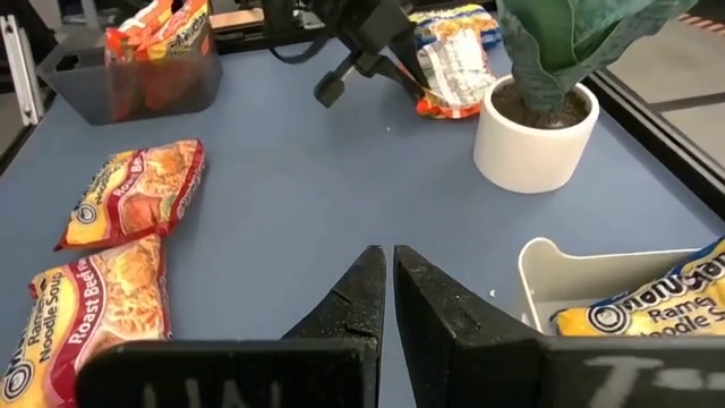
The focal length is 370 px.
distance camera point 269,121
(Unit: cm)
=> around 47.1 cm
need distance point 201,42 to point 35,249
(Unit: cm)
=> around 30.1 cm
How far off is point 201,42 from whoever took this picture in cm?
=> around 47.4 cm
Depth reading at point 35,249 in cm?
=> around 36.1 cm
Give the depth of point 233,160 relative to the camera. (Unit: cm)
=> around 42.6 cm
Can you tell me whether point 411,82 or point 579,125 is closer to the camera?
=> point 579,125
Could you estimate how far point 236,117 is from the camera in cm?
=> around 48.3 cm
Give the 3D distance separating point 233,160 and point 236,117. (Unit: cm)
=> around 8.7 cm
